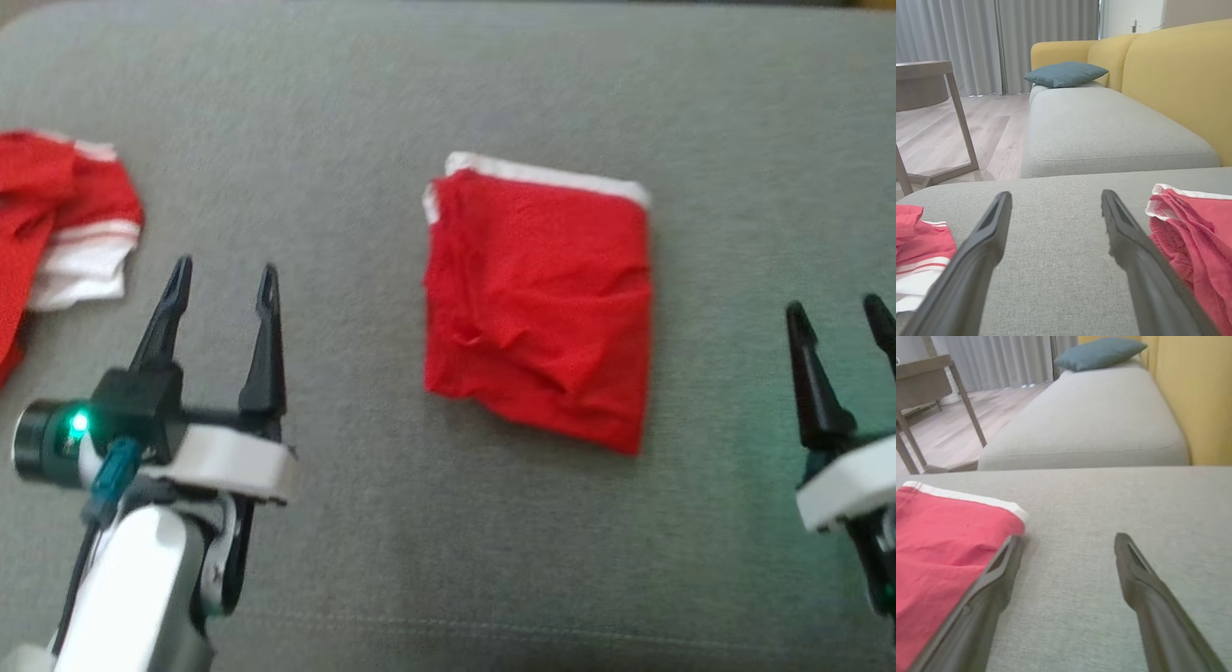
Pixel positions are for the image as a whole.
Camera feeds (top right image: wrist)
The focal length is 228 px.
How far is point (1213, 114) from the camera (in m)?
0.697
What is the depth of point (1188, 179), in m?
0.407
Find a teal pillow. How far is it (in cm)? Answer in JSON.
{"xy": [1065, 73], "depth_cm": 160.8}
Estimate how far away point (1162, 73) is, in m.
1.007
